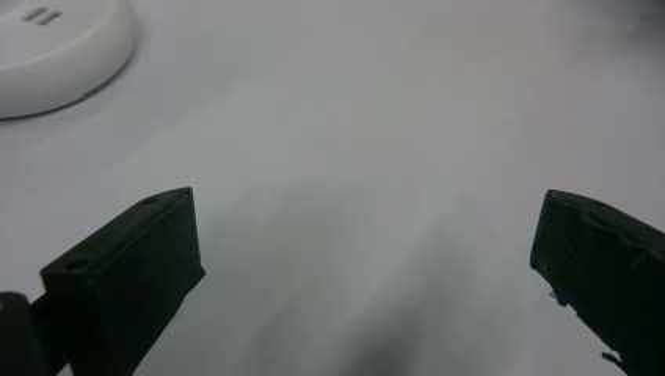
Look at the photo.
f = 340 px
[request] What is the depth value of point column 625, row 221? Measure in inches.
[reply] 2.7 in
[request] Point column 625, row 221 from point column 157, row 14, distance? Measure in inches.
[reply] 10.9 in
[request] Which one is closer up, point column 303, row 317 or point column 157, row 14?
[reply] point column 303, row 317
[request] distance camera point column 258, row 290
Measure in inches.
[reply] 5.3 in
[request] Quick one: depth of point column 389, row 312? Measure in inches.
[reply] 5.3 in
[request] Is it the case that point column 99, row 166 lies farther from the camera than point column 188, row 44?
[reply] no
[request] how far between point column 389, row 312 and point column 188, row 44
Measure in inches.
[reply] 8.0 in
